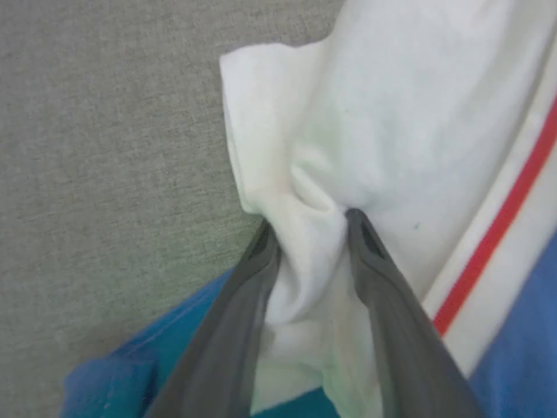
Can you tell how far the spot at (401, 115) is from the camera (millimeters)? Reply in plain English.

100 millimetres from the camera.

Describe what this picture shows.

Two dark gripper fingers are pinching a piece of white fabric that has a red stripe, with blue fabric nearby on a grey surface.

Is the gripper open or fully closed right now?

It is partly closed, with its two fingers pinching some fabric between them.

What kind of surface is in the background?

A plain grey, fabric-like surface

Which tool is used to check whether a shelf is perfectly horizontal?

A spirit level

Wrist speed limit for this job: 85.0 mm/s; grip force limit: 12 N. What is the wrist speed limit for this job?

The wrist speed limit is 85.0 mm/s.

